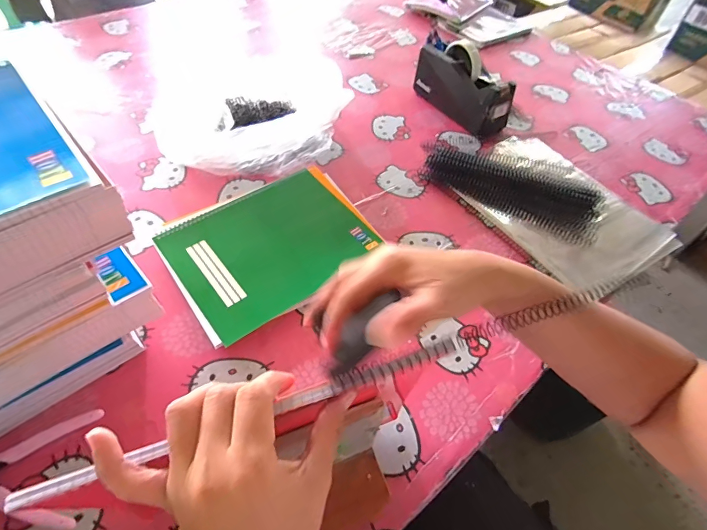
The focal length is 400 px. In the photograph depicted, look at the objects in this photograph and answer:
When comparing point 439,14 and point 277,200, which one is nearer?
point 277,200

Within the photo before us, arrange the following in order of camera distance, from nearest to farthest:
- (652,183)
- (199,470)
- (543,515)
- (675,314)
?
(199,470)
(543,515)
(652,183)
(675,314)

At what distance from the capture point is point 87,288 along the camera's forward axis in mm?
338

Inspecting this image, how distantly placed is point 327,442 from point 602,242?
55.4 centimetres

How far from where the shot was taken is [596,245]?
23.59 inches

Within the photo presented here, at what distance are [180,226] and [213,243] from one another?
0.058 metres

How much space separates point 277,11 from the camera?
1.139 metres

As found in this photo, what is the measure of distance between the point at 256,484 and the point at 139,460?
0.216 feet

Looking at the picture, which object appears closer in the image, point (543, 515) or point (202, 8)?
point (543, 515)

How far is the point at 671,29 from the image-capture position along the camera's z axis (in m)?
2.021

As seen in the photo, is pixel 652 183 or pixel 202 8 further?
pixel 202 8

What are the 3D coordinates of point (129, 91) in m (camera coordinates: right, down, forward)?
(-0.446, -0.345, 0.788)

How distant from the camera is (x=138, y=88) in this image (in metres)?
0.795

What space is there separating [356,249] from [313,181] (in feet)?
0.493

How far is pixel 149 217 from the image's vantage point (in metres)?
0.570

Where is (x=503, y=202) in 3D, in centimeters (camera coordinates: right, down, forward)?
(24.2, -10.0, 63.7)

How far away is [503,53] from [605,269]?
25.97 inches

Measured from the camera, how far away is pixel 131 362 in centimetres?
44.3

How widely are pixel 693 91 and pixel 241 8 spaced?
7.670ft

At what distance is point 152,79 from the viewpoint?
2.652 feet

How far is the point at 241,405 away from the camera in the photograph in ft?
0.665

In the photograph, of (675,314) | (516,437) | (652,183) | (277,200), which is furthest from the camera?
(675,314)

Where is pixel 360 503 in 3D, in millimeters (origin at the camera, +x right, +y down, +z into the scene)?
(7, 226, 376)
